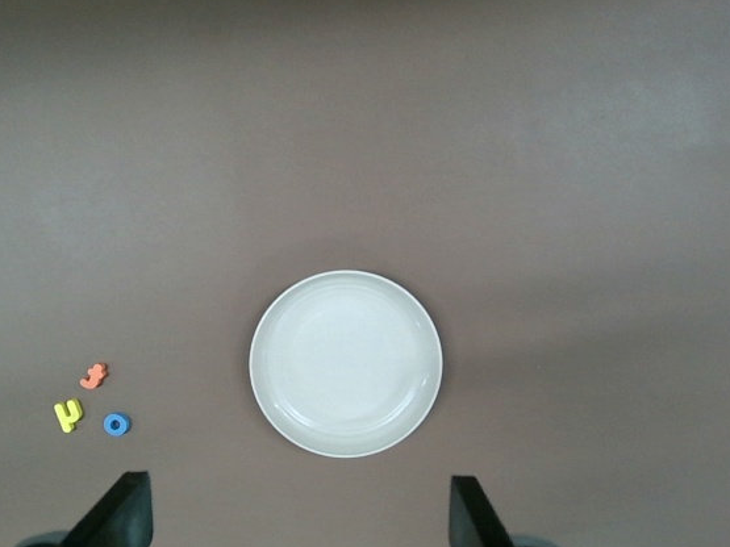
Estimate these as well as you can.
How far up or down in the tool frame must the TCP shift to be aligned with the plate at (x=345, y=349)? Go 0.034 metres down.
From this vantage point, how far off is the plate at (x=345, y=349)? 0.539 metres or so.
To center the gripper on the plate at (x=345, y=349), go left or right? For the plate at (x=345, y=349), it's right.
